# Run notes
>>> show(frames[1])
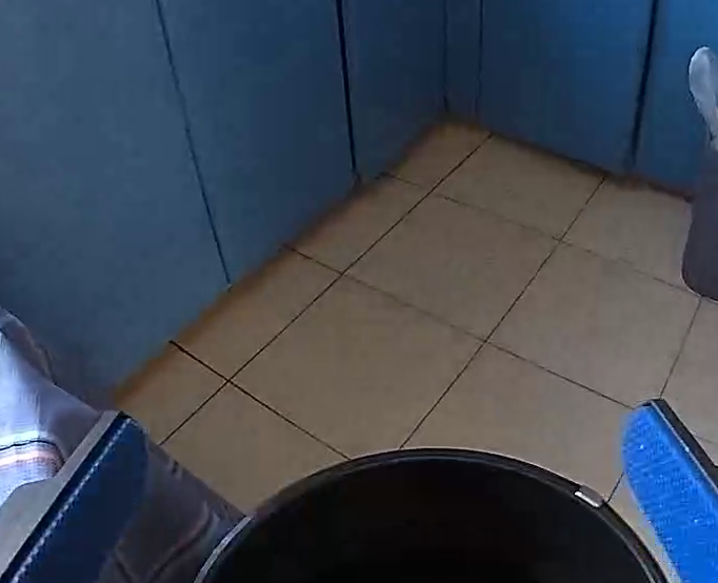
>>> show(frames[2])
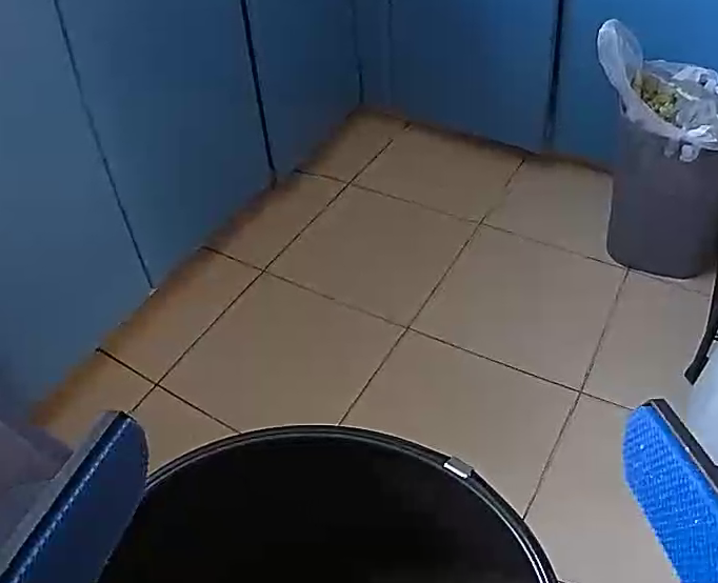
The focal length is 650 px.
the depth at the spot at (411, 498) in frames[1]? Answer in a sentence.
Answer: The depth of the spot at (411, 498) in frames[1] is 322 millimeters.
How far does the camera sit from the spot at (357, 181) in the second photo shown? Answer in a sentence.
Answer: The camera's distance to the spot at (357, 181) in the second photo shown comes out to 1342 millimeters.
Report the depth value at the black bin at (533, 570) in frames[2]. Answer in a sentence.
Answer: Along the camera's viewing axis, the black bin at (533, 570) in frames[2] is 248 millimeters out.
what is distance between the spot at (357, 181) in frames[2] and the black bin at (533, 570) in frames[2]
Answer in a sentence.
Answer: Measured in 3D, the distance from the spot at (357, 181) in frames[2] to the black bin at (533, 570) in frames[2] is 1151 millimeters.
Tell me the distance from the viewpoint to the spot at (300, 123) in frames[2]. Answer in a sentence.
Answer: The z-distance from the camera to the spot at (300, 123) in frames[2] is 1299 millimeters.
